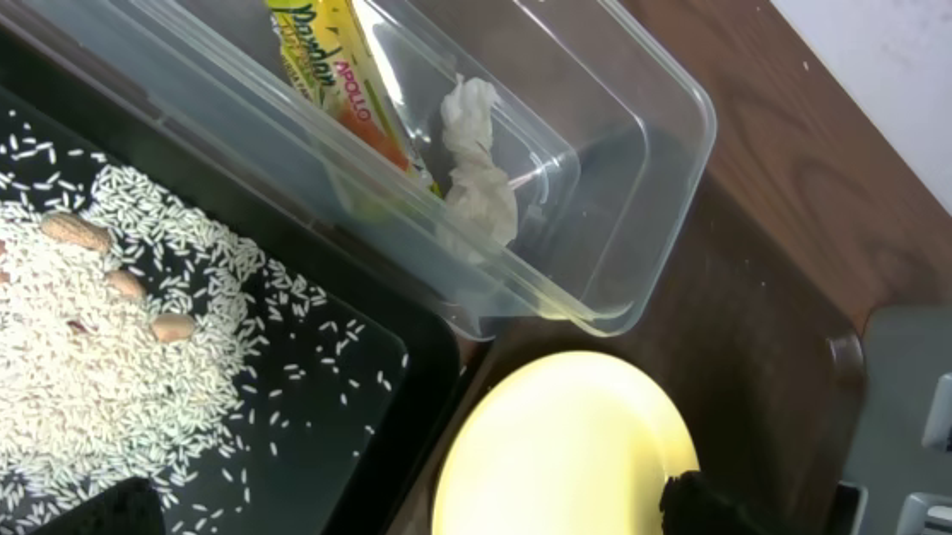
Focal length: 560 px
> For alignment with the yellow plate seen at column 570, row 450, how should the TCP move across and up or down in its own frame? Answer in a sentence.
The in-plane displacement from the gripper axis to the yellow plate seen at column 570, row 450 amounts to 9.8 cm to the right and 15.1 cm down.
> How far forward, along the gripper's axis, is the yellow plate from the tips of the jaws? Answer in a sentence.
Along the tool axis, the yellow plate sits beyond the tool tip by 19.2 cm.
